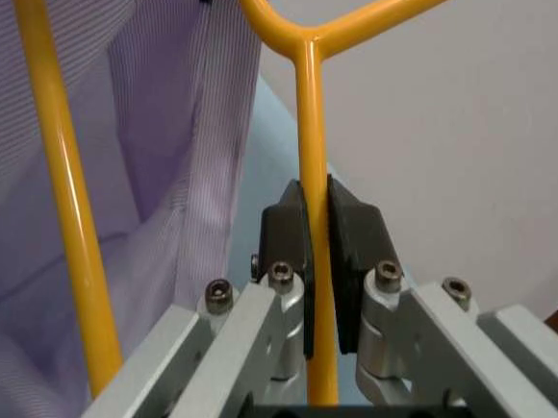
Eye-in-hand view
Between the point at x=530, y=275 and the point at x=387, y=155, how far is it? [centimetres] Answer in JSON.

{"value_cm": 31.2}

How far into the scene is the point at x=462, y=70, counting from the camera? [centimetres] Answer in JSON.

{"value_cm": 52.6}

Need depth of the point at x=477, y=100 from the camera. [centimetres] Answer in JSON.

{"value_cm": 52.9}

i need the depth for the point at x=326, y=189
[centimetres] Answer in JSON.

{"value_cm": 12.1}

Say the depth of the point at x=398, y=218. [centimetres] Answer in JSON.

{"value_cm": 60.0}

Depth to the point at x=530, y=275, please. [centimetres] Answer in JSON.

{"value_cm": 56.4}

